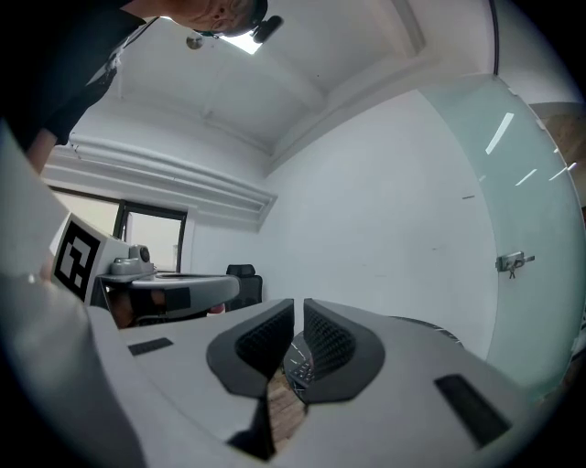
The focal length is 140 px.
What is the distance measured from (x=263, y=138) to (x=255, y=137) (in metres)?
0.142

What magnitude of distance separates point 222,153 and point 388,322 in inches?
99.93

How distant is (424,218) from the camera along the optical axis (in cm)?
69.9

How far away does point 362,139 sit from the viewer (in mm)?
1074

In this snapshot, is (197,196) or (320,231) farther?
(197,196)

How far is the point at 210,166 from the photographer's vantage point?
169.8cm

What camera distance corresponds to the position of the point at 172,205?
144.8 centimetres

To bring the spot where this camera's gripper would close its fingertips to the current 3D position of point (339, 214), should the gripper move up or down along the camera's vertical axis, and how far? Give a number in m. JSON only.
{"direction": "up", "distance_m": 0.214}

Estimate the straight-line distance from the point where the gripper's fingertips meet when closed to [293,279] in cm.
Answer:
143.1

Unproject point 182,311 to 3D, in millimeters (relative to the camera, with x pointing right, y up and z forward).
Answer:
(-100, -70, 93)

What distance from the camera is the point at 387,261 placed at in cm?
83.9

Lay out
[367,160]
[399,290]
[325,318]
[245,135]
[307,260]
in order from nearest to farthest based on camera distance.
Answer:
[325,318]
[399,290]
[367,160]
[307,260]
[245,135]

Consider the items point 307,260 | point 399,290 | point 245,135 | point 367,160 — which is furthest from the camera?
point 245,135

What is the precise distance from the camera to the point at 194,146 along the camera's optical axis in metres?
1.559

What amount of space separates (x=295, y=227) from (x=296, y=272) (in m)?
0.506

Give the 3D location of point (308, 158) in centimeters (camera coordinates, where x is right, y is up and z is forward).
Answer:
(15.0, 91.1, 157.8)

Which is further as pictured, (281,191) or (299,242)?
(281,191)

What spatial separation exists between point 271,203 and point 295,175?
0.550 m

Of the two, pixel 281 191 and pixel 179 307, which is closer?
pixel 179 307

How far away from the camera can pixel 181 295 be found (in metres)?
0.094

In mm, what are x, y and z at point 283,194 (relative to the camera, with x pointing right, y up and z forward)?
(-169, 521, 1830)

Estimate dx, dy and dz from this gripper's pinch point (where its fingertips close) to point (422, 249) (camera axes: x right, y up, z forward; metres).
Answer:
(0.799, -0.056, 0.579)

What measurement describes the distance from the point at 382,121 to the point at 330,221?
1064 millimetres

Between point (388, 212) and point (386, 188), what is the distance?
0.186 meters

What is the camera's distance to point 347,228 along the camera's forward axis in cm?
110.4

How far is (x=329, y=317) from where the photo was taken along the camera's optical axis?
3.00 inches

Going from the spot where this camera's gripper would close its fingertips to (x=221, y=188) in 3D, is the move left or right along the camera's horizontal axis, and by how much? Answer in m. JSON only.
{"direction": "left", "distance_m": 0.946}
